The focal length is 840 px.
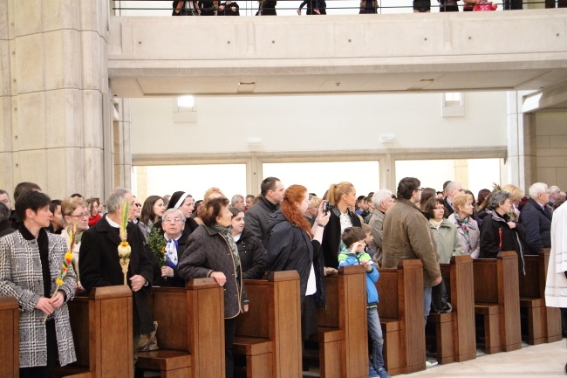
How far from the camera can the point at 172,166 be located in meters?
18.4

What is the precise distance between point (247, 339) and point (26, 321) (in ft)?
6.78

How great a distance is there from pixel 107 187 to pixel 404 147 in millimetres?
8042

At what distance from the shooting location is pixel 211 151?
57.6 feet

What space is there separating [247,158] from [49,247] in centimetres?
1288

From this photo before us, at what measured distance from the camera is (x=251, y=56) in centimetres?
1276

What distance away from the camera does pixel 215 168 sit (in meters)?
18.3

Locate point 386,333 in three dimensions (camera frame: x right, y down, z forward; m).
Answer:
(0.89, 1.24, 7.28)

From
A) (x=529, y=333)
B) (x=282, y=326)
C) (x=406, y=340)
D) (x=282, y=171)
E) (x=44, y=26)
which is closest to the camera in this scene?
(x=282, y=326)

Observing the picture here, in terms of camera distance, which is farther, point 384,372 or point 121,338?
point 384,372

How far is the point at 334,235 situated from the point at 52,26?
6.03 metres

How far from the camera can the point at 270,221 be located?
662cm

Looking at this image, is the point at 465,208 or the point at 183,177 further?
the point at 183,177

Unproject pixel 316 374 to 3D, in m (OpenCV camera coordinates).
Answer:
(0.28, 1.58, 7.16)

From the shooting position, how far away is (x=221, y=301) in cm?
574

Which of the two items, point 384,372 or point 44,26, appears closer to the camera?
point 384,372

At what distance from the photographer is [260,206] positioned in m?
7.06

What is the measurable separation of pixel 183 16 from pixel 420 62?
3687 mm

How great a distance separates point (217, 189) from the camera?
744 centimetres

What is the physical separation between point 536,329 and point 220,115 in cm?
1004

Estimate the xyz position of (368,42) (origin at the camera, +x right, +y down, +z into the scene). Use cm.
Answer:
(131, -225, 1295)

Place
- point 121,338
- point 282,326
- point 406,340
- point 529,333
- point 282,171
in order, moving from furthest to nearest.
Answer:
point 282,171
point 529,333
point 406,340
point 282,326
point 121,338

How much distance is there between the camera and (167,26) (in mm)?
12648
